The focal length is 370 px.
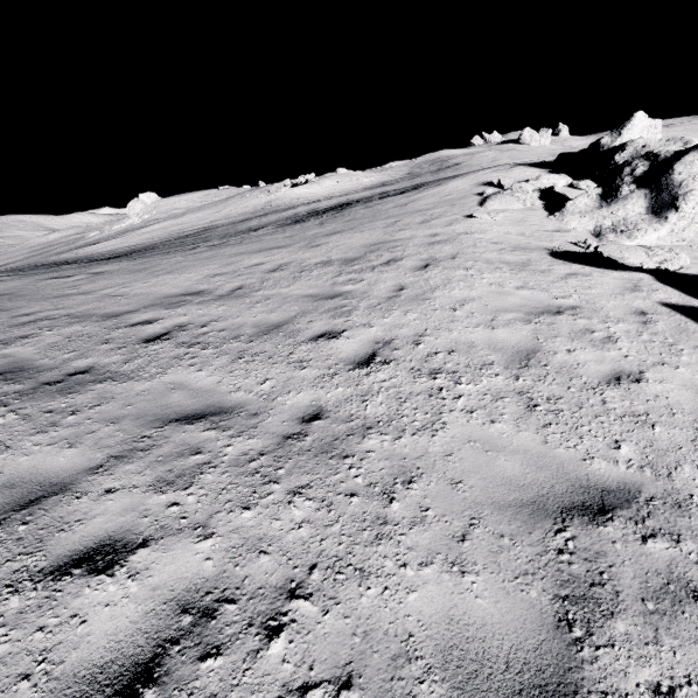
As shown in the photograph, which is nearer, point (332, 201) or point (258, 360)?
point (258, 360)

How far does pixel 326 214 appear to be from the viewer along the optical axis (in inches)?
757

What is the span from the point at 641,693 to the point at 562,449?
2015 millimetres

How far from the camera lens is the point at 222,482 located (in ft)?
11.3

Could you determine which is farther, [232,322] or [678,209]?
[678,209]

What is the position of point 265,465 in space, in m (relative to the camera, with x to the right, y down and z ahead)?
(-0.82, 1.14, 3.65)

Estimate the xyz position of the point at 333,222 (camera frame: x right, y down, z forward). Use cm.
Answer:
(-67, -538, 1593)

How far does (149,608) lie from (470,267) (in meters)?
7.94

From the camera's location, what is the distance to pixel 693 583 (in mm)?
2472

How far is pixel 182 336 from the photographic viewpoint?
683 cm

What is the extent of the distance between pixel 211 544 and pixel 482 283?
673 cm

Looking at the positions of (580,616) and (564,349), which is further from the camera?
(564,349)

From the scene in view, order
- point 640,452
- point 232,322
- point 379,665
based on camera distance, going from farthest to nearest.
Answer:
point 232,322 > point 640,452 > point 379,665

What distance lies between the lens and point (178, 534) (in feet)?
9.62

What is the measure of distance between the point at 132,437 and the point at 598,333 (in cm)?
655

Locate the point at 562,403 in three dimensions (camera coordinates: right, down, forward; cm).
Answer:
(248, 63, 435)

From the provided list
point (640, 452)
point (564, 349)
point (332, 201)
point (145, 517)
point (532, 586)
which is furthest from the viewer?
point (332, 201)

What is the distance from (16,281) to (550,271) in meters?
18.8

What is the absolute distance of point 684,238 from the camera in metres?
10.5

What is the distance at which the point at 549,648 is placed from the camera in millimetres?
2151

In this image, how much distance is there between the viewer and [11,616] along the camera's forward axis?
2.38 m

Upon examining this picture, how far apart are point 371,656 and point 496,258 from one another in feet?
28.0

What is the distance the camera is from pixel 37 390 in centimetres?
532
